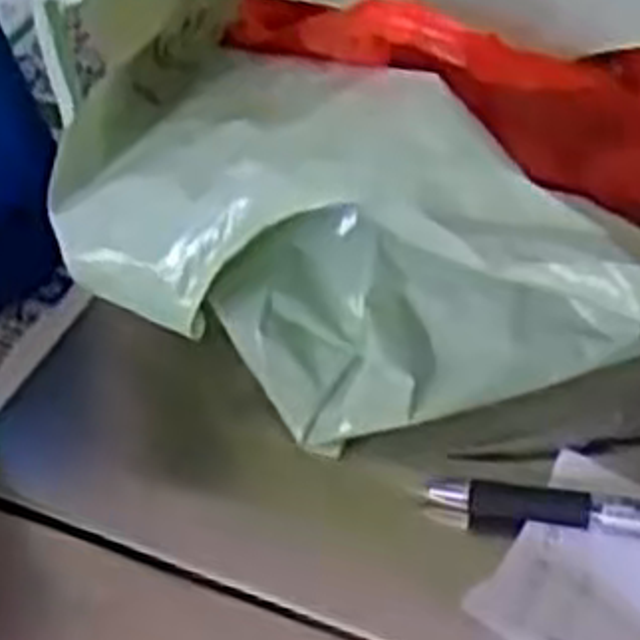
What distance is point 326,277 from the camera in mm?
473

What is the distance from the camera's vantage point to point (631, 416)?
1.496 ft

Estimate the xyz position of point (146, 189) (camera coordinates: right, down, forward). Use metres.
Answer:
(-0.053, -0.040, 0.437)

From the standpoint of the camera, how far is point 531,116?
18.90 inches

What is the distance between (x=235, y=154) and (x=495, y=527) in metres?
0.142

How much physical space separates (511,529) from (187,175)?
0.149 m

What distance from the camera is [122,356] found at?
523mm

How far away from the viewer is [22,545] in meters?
0.448

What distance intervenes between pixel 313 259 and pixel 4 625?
0.495 ft

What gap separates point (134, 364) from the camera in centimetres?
52.3

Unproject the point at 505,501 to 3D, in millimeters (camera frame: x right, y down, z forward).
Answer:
(58, 57, 433)

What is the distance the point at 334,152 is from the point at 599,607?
6.21 inches

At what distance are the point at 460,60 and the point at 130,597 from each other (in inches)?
7.41

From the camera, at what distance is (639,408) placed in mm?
461

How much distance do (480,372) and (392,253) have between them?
1.92 inches

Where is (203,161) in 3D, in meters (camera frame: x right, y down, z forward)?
(-0.035, -0.049, 0.434)

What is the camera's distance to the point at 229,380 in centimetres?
50.5

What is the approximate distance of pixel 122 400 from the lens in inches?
20.72
